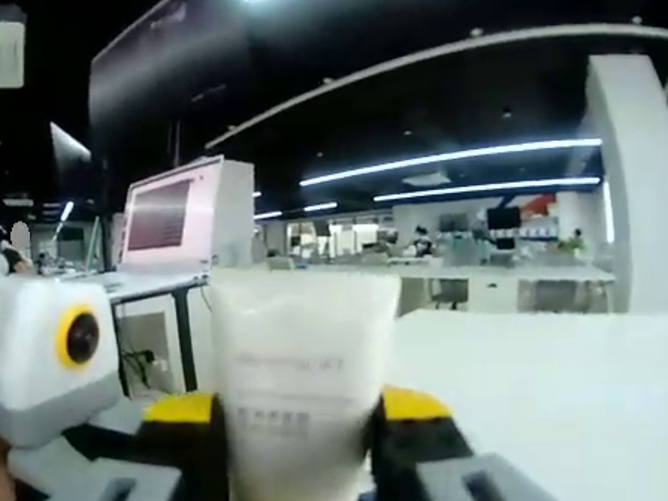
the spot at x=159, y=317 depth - 1660 mm
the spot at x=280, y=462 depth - 87 mm
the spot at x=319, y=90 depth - 2960 mm
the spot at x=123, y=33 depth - 559 mm
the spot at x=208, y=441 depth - 68 mm
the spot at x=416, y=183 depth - 4820 mm
